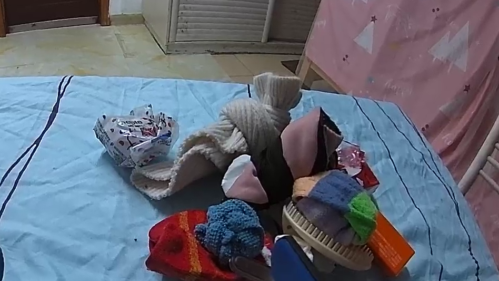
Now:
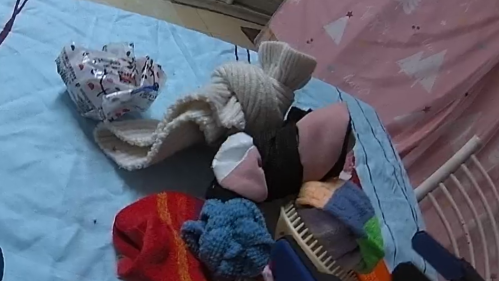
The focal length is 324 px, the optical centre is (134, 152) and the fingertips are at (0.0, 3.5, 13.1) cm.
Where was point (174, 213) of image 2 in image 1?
[192, 223]
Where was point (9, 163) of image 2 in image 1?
[69, 207]
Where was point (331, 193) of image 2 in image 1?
[316, 182]
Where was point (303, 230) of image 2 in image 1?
[300, 219]
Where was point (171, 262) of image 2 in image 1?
[184, 253]
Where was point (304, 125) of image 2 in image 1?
[285, 134]
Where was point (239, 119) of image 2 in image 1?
[240, 144]
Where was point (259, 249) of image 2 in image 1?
[248, 232]
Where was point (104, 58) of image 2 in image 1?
[129, 120]
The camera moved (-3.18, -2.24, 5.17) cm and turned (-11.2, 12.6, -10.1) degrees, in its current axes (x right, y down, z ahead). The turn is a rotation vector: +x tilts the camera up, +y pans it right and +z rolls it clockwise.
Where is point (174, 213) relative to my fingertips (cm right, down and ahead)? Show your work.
Same point in image 1: (192, 223)
Lens distortion: small
Corrected for the turn = (192, 223) rotated by (11.2, -12.6, 10.1) degrees = (112, 161)
Disparity in x = 112 - 174 = -62 px
Pixels from centre = 112 - 134 = -22 px
Depth = (focal length · move right - pixels from centre · move ahead) / disparity = (324 · (-3.18) - (-22) · 5.17) / (-62) = (-1030.32 - (-113.74)) / (-62) = -916.58 / (-62) = 14.8 cm
Right of the camera = (x - centre x) · depth / focal length = (174 - 134) · 14.8 / 324 = 1.8 cm
Down from the camera = (y - centre y) · depth / focal length = (213 - 152) · 14.8 / 324 = 2.8 cm
Offset = (right, down, depth) - fingertips = (1.8, 2.8, 14.8) - (0.0, 3.5, 13.1) = (1.8, -0.7, 1.7) cm
Between the fingers? no
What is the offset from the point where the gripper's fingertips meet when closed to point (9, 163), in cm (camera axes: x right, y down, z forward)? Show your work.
Same point in image 1: (69, 207)
Lens distortion: small
Corrected for the turn = (69, 207) rotated by (11.2, -12.6, 10.1) degrees = (-12, 125)
Disparity in y = 125 - 163 = -38 px
Pixels from centre = 125 - 152 = -27 px
Depth = (focal length · move down - pixels from centre · move ahead) / disparity = (324 · (-2.24) - (-27) · 5.17) / (-38) = (-725.76 - (-139.59)) / (-38) = -586.17 / (-38) = 15.4 cm
Right of the camera ≈ -6.3 cm
Down from the camera ≈ 0.6 cm
Offset = (right, down, depth) - fingertips = (-6.3, 0.6, 15.4) - (0.0, 3.5, 13.1) = (-6.3, -2.9, 2.3) cm
Between the fingers? no
